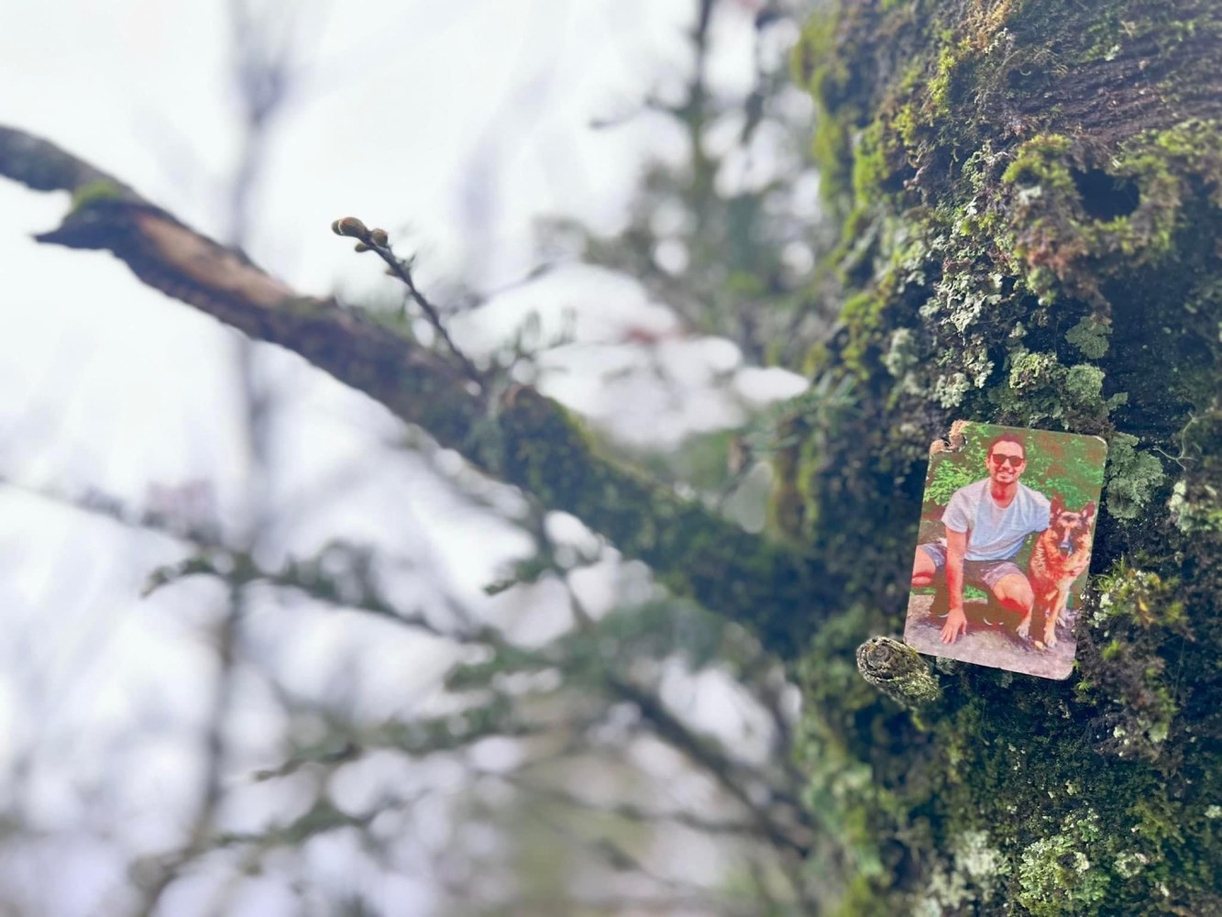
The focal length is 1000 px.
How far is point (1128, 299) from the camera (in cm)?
35.1
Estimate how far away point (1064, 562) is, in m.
0.345
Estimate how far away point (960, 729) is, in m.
0.378
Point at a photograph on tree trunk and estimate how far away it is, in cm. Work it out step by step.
Pixel: (1005, 546)
Endpoints: (980, 664), (1029, 432)
Size in pixels = sqrt((1029 - 980)**2 + (664 - 432)**2) = 237 px
Real size ~ 8.4 cm
Depth = focal length * real size / size in pixels = 1000 * 8.4 / 237 = 35.4 cm
